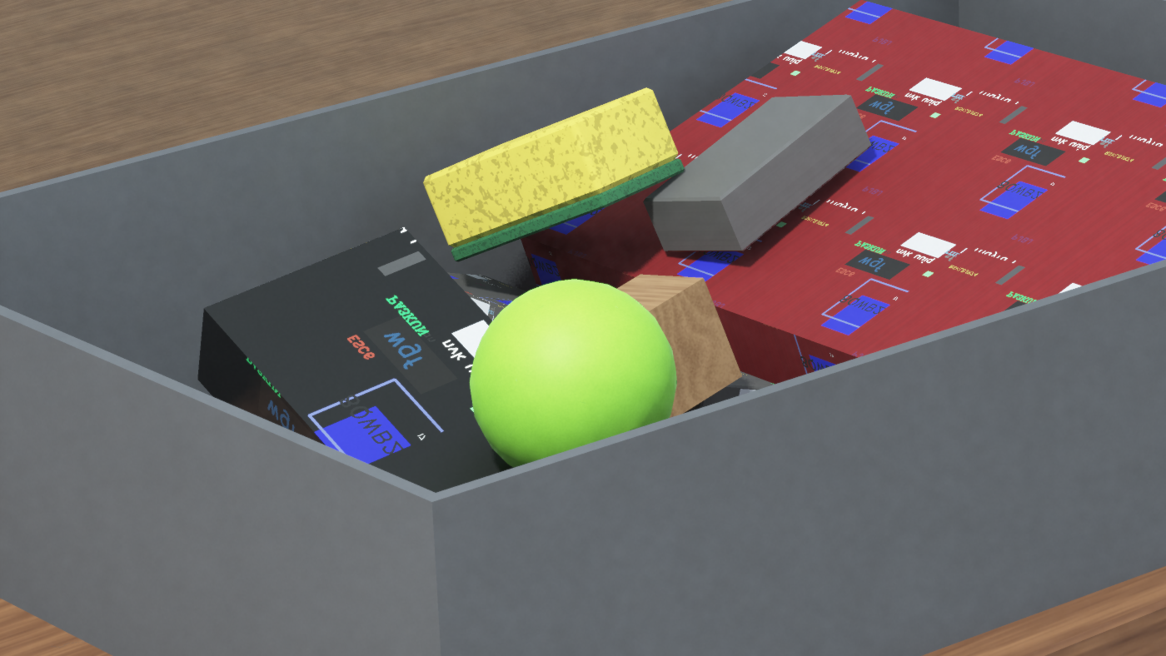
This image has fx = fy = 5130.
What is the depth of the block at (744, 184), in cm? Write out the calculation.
Physical span ≈ 10.0 cm
Edges: (664, 248), (852, 98)
Span in the image = √((852 − 664)² + (248 − 98)²) = 241 px
Depth = focal length × physical span / span in the image = 5130 × 10.0 / 241 = 212.9 cm
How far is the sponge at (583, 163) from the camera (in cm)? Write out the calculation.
Physical span ≈ 10.3 cm
Edges: (438, 220), (669, 130)
Span in the image = √((669 − 438)² + (220 − 130)²) = 248 px
Depth = focal length × physical span / span in the image = 5130 × 10.3 / 248 = 213.1 cm
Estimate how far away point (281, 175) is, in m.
2.141
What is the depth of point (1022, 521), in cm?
189.6
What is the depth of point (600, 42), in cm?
223.3
